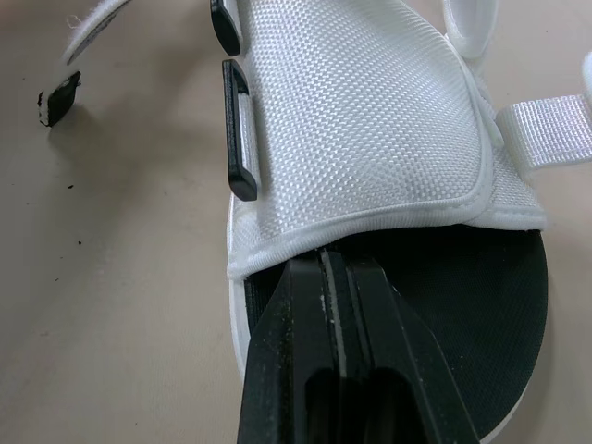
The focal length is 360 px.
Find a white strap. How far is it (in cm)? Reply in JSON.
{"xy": [469, 18], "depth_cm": 15.0}
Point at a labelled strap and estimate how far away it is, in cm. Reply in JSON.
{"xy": [548, 133], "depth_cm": 11.6}
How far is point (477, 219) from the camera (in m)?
0.106
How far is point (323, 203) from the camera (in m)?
0.086
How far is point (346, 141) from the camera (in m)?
0.094
